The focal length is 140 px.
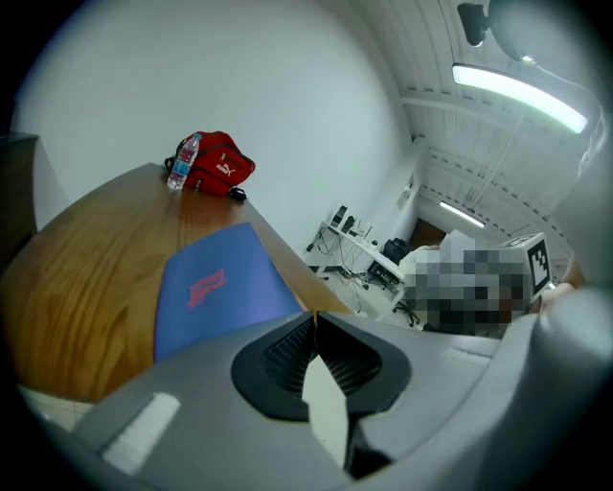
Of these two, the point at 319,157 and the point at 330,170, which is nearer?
the point at 319,157

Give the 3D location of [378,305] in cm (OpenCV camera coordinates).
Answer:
(116.2, 103.4, 218.5)

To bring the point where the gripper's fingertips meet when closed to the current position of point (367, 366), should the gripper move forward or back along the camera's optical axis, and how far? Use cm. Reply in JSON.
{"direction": "back", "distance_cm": 5.3}

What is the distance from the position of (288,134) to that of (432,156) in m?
3.065

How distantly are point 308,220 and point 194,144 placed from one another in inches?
45.51

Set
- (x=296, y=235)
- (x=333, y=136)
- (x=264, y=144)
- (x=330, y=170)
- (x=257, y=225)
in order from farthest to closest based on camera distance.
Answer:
(x=296, y=235) > (x=330, y=170) > (x=333, y=136) > (x=264, y=144) > (x=257, y=225)

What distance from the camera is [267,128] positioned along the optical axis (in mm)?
764

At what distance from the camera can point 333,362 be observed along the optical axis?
0.270ft

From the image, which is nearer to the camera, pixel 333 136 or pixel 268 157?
pixel 268 157

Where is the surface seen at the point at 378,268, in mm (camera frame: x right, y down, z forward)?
(1771, 619, 3465)

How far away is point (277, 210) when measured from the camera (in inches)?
45.91

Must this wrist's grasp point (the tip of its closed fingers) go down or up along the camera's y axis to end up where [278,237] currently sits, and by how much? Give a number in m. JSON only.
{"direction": "up", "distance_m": 0.077}

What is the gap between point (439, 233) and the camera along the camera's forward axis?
4.110m

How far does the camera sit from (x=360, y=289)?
2.442 meters

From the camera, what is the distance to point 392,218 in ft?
7.853

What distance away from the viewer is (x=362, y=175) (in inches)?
61.94

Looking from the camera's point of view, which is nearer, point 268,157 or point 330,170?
point 268,157

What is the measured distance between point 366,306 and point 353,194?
161.8 cm

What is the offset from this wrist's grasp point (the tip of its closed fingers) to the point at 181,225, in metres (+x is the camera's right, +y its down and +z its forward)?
(-0.297, -0.094, 0.154)

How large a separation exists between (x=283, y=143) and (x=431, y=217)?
5285 mm

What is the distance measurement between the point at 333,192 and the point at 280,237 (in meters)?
1.112

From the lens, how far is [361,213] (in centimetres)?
203.2

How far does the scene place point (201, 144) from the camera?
1.570 feet

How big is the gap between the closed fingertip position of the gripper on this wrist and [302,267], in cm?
29.8

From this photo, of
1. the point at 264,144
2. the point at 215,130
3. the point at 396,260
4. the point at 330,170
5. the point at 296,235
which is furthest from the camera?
the point at 396,260

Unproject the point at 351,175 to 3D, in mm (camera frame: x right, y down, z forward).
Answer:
(466, -755, 1466)

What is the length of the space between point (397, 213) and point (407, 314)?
78.57 inches
